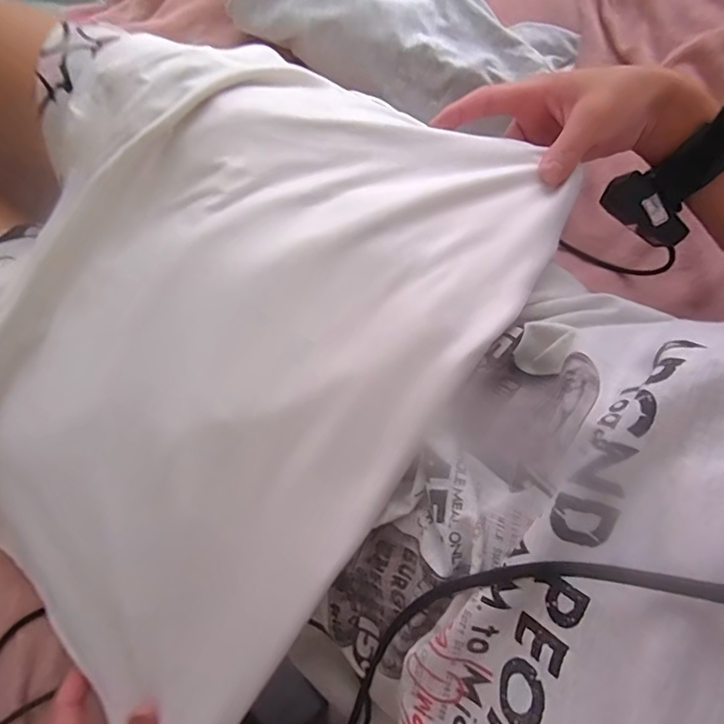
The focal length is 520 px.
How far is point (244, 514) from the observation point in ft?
0.981

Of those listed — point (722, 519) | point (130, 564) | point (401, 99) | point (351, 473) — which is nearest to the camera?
point (722, 519)

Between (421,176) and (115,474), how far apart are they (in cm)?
27.1

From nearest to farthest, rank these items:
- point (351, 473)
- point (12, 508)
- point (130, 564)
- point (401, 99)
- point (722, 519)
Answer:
point (722, 519), point (351, 473), point (130, 564), point (12, 508), point (401, 99)

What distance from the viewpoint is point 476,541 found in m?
0.255

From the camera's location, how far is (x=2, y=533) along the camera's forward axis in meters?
0.389

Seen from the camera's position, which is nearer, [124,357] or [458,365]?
[458,365]

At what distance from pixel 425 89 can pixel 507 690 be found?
0.464m

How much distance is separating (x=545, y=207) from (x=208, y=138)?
8.97 inches

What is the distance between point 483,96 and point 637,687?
0.375 m

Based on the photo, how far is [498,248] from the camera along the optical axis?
0.329 meters

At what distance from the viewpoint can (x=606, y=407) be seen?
241mm

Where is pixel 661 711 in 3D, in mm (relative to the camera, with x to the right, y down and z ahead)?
(94, 109, 155)

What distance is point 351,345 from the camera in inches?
11.81

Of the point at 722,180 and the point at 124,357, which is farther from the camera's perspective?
the point at 722,180

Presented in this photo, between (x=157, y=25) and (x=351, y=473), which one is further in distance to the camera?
(x=157, y=25)

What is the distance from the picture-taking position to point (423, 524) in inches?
11.48

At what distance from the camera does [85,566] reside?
0.342 metres

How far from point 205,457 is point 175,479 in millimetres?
24

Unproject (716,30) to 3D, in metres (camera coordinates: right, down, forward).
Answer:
(0.348, -0.324, 0.486)

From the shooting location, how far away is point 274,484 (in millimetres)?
296

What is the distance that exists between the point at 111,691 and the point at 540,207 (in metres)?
0.427

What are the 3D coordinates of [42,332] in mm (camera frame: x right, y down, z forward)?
(-212, -19, 362)
